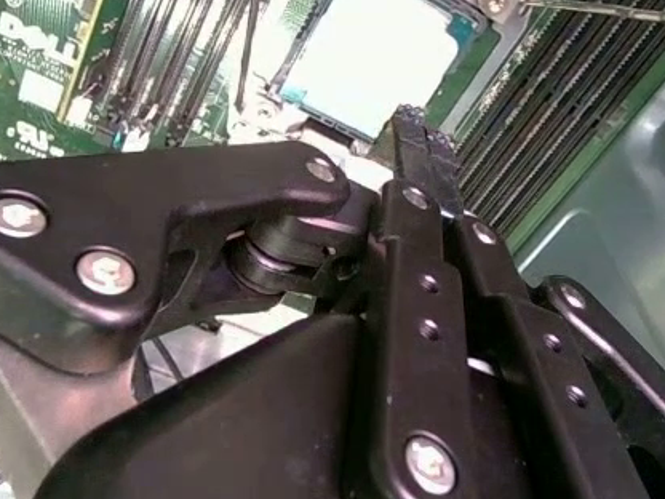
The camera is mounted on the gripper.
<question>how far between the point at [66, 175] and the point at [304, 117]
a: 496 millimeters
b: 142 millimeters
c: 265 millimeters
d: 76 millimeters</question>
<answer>b: 142 millimeters</answer>
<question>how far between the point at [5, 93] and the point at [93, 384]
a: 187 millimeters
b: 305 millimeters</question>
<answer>a: 187 millimeters</answer>
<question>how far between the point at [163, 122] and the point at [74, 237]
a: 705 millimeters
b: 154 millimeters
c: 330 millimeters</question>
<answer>b: 154 millimeters</answer>
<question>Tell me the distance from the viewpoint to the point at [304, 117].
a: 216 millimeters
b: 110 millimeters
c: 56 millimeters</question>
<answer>a: 216 millimeters</answer>
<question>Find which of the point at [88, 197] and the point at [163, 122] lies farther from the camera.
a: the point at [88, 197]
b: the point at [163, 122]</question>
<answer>b: the point at [163, 122]</answer>
